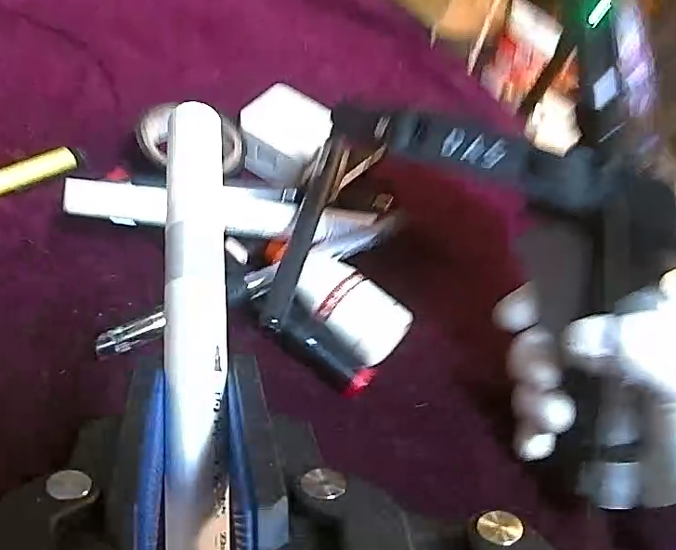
Q1. Please report the distance between the lens and the surface at (32, 230).
A: 8.9 inches B: 6.1 inches C: 4.2 inches D: 13.0 inches
A1. A

Q2. Taking depth into account, what's the distance between the surface at (102, 364) and the surface at (277, 311)?
A: 2.9 inches B: 4.6 inches C: 1.8 inches D: 1.1 inches
A2. A

Q3. which one is more distant the surface at (86, 542) or the surface at (535, 407)
A: the surface at (86, 542) B: the surface at (535, 407)
A3. B

